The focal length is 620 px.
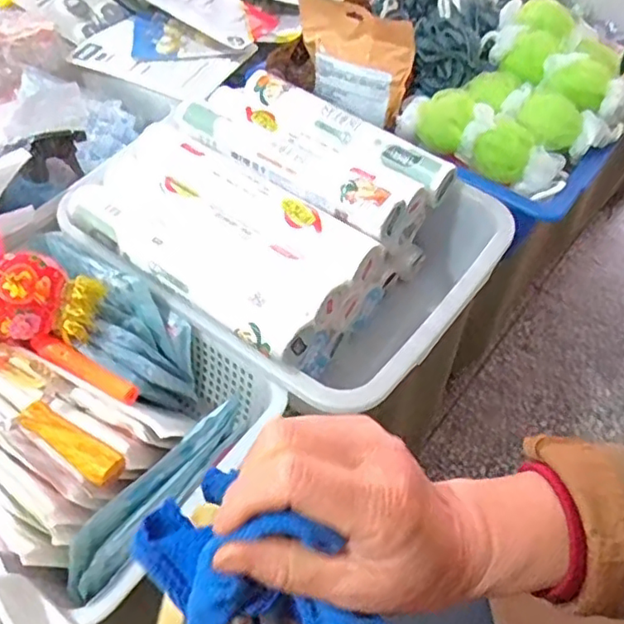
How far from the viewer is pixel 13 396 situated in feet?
1.86

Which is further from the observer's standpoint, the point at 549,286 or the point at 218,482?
the point at 549,286

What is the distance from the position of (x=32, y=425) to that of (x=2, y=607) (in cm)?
13.4

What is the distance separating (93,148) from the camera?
0.88 meters

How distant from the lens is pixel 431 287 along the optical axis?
0.83m

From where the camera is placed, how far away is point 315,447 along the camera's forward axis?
0.812ft

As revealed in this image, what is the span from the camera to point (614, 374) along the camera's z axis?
1.37 m

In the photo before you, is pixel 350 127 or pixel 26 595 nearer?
pixel 26 595

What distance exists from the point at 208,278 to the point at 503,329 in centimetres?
93.3

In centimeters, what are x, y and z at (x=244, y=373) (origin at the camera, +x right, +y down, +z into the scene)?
(-7.0, 6.4, 64.4)

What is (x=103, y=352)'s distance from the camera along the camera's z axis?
24.20 inches

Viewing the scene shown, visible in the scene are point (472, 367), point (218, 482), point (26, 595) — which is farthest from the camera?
point (472, 367)

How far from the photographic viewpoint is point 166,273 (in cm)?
61.6

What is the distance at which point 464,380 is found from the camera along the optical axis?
1.31 m

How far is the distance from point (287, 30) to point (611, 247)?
1054 mm

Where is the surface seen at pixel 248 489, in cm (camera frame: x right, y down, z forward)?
(-2.5, 6.9, 24.4)

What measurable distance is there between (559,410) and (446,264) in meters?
0.65

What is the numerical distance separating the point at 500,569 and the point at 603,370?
1.22 meters

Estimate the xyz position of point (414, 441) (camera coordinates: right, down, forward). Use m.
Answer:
(0.198, 0.251, 1.208)

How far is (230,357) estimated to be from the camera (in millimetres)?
641

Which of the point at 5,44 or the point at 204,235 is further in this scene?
the point at 5,44

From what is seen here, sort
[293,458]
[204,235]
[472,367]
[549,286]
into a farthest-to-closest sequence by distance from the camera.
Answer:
[549,286] → [472,367] → [204,235] → [293,458]

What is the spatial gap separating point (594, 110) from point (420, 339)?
1.428 feet
